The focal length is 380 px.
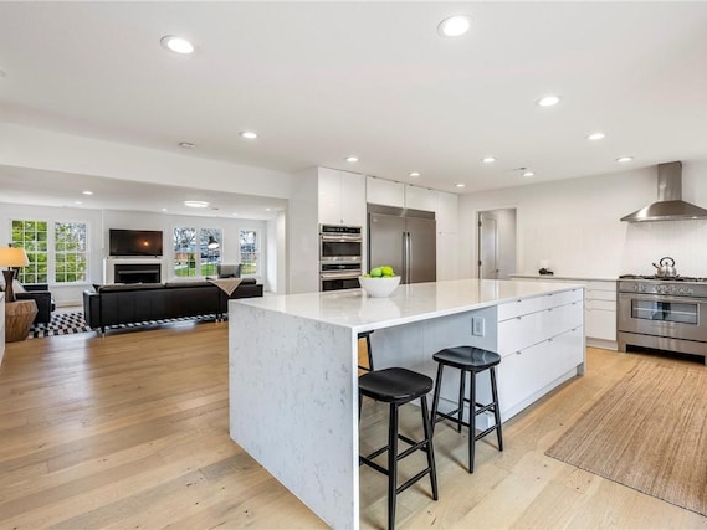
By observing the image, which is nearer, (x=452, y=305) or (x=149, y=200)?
(x=452, y=305)

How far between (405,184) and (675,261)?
362 centimetres

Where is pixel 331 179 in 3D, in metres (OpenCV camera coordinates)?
(-0.30, -1.13, 5.01)

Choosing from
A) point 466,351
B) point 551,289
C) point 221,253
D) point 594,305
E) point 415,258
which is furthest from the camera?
point 221,253

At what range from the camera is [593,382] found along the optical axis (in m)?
3.56

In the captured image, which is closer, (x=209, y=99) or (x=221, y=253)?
(x=209, y=99)

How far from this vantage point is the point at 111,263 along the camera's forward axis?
8973 mm

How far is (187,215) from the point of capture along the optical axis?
1016 cm

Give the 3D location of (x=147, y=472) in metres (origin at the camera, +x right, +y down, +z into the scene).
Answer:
(-1.13, 1.14, 2.09)

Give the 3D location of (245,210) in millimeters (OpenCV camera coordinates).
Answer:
(-2473, -1252, 8707)

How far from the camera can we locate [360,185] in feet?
17.5

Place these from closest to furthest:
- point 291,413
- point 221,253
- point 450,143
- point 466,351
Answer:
point 291,413
point 466,351
point 450,143
point 221,253

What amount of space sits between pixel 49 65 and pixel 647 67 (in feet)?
11.7

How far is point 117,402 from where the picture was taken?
3.07 metres

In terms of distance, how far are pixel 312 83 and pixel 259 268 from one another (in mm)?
9753

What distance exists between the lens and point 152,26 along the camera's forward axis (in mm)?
1875

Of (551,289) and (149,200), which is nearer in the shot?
(551,289)

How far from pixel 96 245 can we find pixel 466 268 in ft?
27.9

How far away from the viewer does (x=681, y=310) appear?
4291mm

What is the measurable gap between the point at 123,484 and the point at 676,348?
542cm

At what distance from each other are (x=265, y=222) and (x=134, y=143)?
7847mm

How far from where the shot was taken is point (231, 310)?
238cm

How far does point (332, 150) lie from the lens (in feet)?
13.5
